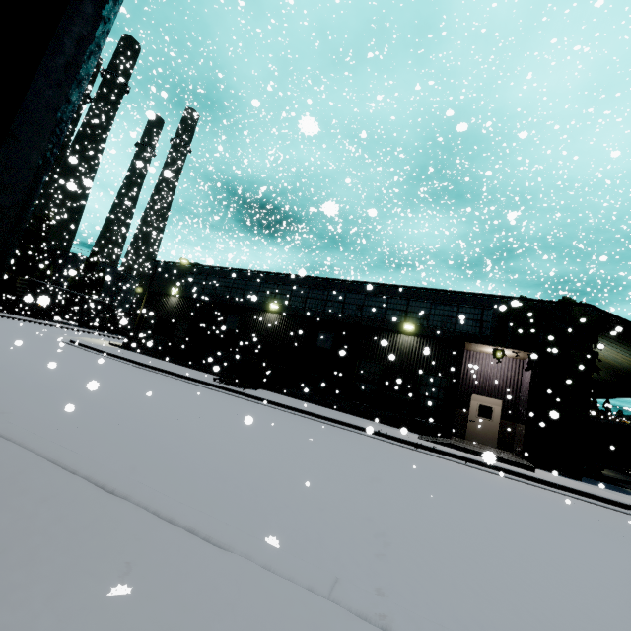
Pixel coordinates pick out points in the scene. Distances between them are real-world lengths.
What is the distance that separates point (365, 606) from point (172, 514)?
2021mm

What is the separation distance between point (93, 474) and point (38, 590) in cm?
178

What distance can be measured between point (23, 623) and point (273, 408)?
13.3m

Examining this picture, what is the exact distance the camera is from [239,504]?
14.6ft

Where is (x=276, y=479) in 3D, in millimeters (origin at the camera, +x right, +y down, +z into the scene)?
(-717, 3022, 5809)

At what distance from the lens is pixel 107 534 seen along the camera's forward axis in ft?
8.95

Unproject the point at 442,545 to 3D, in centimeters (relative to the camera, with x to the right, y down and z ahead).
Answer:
(189, 344, 472)

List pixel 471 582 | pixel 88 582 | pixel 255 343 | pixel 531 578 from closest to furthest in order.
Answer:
pixel 88 582
pixel 471 582
pixel 531 578
pixel 255 343

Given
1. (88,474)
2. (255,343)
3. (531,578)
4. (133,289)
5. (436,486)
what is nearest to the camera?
(88,474)

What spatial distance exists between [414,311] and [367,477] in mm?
12446

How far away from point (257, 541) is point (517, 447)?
1692cm

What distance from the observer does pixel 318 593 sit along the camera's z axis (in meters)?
2.62

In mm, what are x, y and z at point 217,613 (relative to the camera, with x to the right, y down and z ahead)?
(-678, 2062, 2182)

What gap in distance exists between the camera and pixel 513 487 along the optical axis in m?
10.2

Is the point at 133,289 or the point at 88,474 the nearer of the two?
the point at 88,474

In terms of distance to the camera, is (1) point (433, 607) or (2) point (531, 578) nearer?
(1) point (433, 607)

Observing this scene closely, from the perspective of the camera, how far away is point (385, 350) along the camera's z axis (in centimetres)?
1809

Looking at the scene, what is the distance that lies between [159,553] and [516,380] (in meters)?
18.9

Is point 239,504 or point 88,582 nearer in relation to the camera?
point 88,582

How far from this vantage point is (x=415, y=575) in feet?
12.3

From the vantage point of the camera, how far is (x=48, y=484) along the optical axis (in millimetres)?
3289

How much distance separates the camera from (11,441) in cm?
407

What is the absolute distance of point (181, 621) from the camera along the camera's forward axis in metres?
2.08
